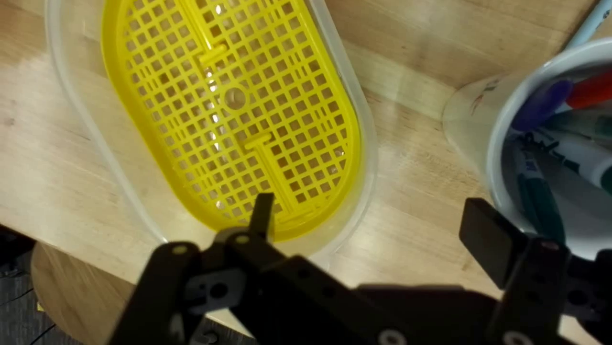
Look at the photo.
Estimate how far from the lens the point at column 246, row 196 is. approximately 0.295m
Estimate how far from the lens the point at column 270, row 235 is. approximately 0.133m
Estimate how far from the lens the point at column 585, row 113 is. approximately 0.163m
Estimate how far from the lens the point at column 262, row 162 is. approximately 0.280m
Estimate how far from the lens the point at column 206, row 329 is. approximately 1.291m
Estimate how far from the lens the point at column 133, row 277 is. approximately 0.349m
